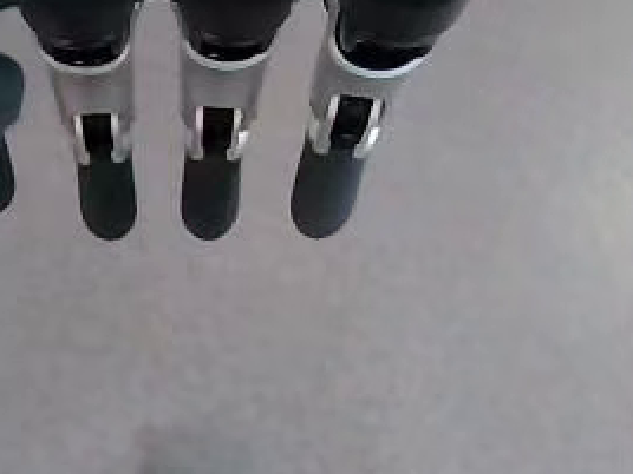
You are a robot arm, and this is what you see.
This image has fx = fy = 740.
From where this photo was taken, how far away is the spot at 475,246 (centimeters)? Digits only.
66.4
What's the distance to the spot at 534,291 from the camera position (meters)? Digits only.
0.663
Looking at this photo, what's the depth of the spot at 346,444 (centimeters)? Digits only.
58.3
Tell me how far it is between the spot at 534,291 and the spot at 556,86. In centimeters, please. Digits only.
18.0
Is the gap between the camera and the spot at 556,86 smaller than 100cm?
Yes
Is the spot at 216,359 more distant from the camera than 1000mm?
No
